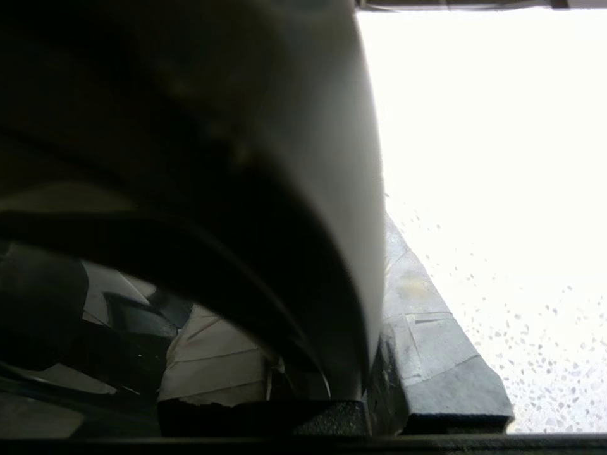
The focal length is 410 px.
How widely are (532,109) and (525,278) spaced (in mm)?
140

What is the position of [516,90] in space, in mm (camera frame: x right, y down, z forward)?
(165, -106, 325)

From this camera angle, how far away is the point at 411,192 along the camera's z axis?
0.287 m

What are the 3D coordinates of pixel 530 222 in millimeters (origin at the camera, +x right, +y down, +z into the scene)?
(144, -3, 267)

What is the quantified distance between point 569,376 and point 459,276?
0.246 feet

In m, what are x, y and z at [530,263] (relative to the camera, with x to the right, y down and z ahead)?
(0.137, 0.022, 0.254)

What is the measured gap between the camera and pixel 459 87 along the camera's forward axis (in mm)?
332

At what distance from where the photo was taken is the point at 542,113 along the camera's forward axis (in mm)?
311

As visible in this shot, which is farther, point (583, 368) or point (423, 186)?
point (423, 186)

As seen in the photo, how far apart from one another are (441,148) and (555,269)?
11.0cm

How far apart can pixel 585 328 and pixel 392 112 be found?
0.193 m

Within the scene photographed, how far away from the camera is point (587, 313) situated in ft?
0.783

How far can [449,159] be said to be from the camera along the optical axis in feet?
0.979

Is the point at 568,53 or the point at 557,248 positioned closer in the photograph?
the point at 557,248

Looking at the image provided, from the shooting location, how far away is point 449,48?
0.356 metres

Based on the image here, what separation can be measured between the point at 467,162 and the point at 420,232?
0.068 metres

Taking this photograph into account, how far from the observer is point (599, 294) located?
0.243m

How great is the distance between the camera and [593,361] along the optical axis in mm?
227

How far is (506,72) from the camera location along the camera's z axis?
13.24 inches

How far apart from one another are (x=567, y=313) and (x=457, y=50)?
0.757 feet

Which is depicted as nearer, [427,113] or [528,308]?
[528,308]
